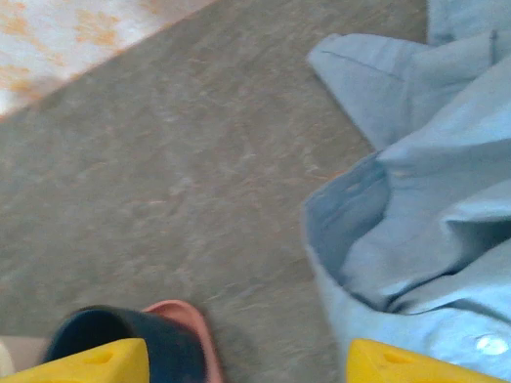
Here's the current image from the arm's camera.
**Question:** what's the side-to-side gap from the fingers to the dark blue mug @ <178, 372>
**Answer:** 4.5cm left

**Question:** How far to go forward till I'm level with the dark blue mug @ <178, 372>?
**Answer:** 11.1cm

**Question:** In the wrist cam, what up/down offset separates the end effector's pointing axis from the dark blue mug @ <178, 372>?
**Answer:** 13.1cm down

